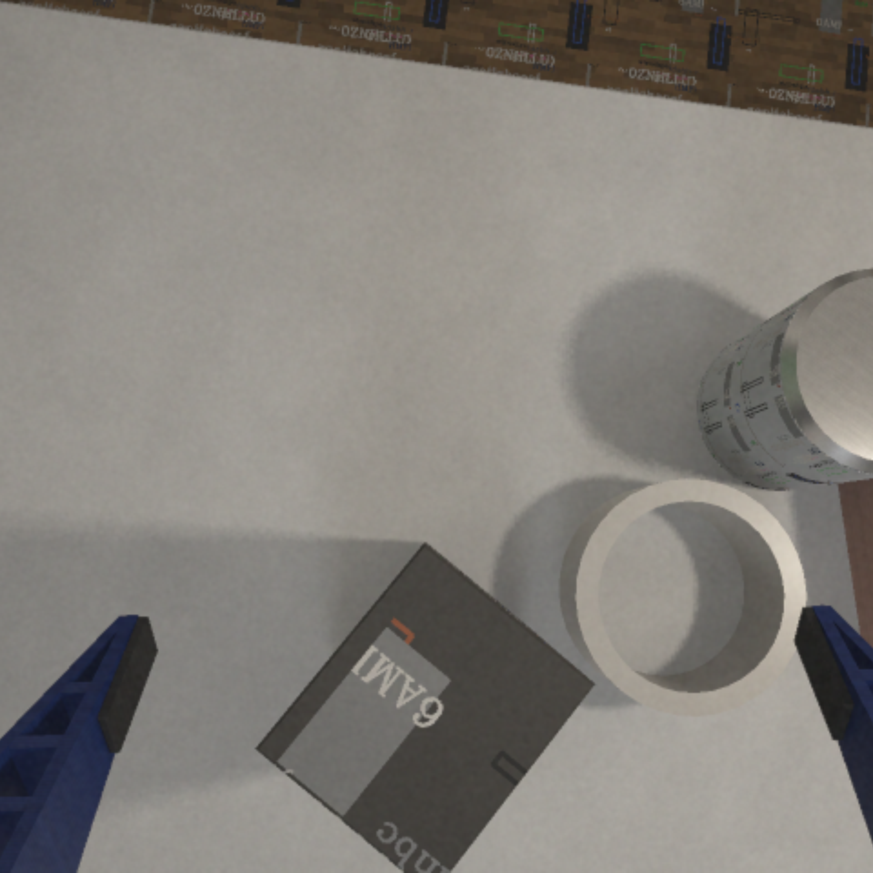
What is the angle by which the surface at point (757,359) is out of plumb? 0°
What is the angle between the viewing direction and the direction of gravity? 6°
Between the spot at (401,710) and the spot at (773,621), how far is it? 20.4 cm
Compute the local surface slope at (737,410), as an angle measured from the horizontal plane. 90°
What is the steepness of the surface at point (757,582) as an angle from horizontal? 90°
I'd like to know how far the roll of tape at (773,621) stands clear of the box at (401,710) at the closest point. 1.8 cm
